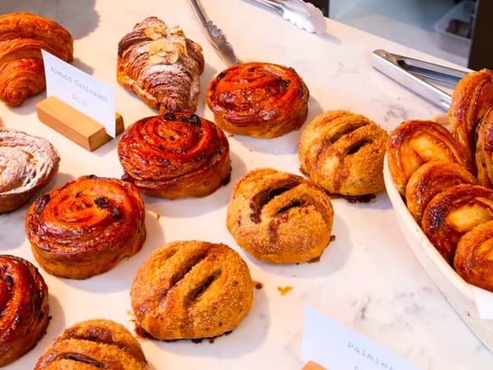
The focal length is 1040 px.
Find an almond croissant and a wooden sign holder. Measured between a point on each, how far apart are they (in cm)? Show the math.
Almond croissant: pixel (16, 54), depth ≈ 103.0 cm
Wooden sign holder: pixel (75, 123), depth ≈ 98.7 cm
Gap in the image plane ≈ 9.4 cm
Depth gap = 103.0 - 98.7 = 4.3 cm
Distance = sqrt(gap in the image plane^2 + depth gap^2) = sqrt(9.4^2 + 4.3^2) = 10.3 cm
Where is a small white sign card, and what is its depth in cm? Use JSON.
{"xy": [80, 91], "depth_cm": 98.5}
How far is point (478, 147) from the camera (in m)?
0.826
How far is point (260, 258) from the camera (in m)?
0.861
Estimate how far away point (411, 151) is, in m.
0.828
